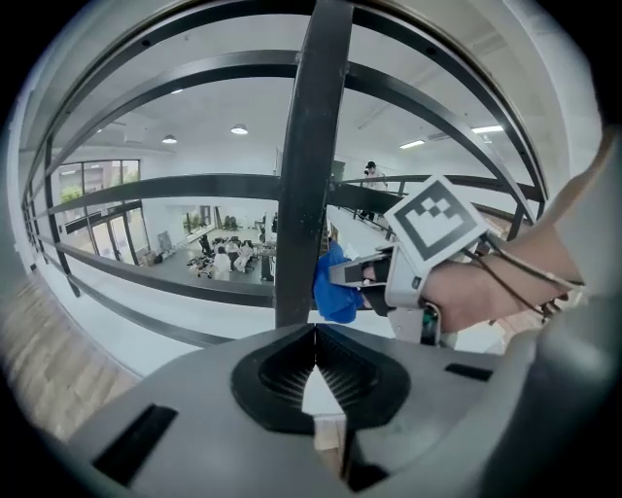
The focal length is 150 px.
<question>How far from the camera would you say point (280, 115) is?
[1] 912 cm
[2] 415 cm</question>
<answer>2</answer>
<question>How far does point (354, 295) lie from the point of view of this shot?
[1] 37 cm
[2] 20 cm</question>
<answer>2</answer>
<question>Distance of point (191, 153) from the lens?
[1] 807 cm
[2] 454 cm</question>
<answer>2</answer>
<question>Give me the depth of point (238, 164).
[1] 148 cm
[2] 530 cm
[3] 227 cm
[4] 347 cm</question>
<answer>2</answer>
